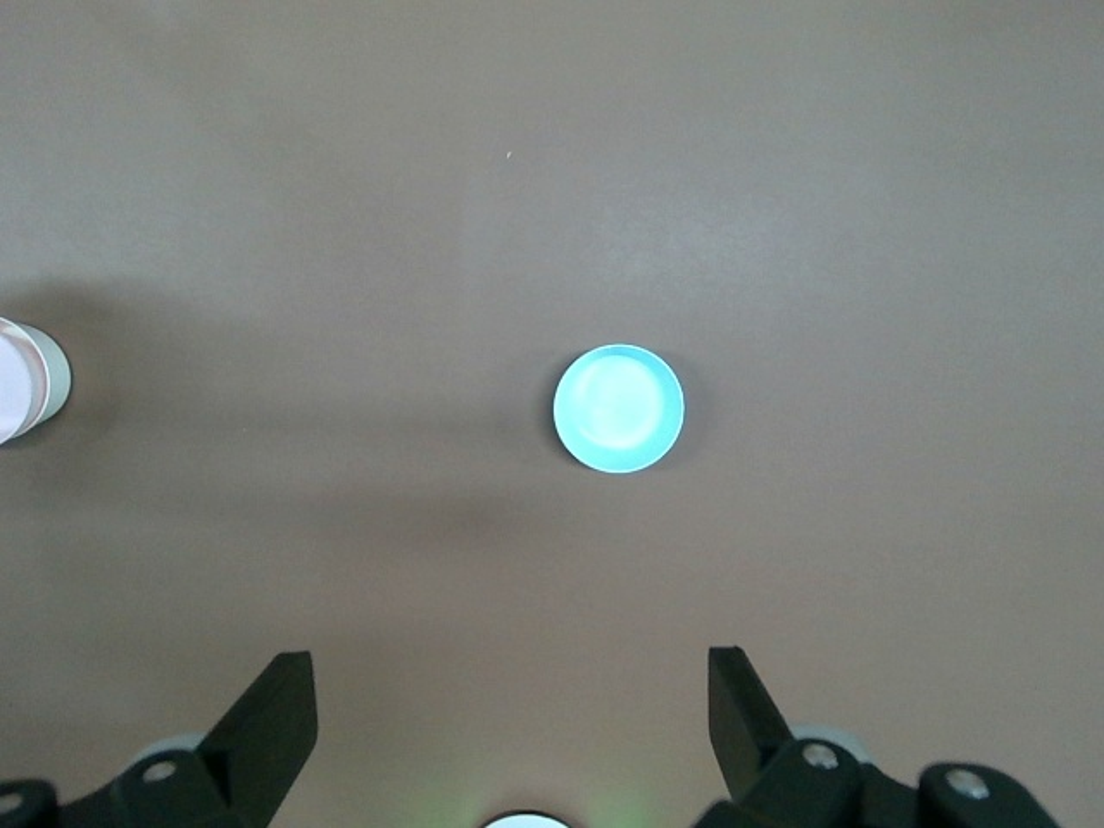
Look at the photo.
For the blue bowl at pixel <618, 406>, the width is one hundred twenty-three millimetres.
